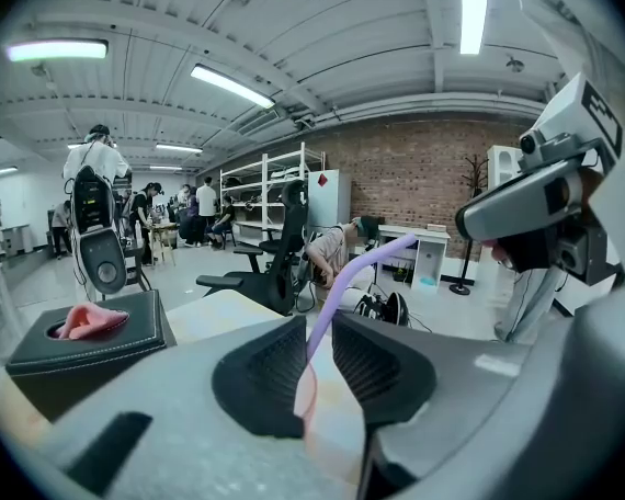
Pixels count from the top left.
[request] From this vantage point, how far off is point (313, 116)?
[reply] 2.3 m
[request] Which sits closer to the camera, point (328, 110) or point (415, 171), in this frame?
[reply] point (415, 171)
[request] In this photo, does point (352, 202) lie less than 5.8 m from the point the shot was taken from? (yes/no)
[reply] yes
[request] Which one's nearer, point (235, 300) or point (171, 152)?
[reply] point (235, 300)
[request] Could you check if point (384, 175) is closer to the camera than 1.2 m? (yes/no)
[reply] no
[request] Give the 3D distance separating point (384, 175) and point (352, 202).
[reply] 0.7 m
